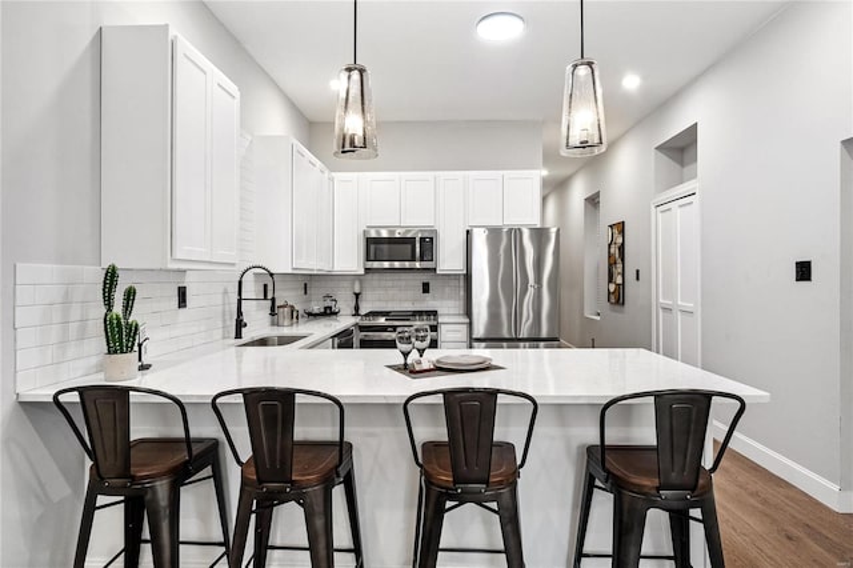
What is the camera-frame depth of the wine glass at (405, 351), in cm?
206.2
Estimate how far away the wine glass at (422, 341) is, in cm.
209.0
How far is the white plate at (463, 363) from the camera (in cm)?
216.0
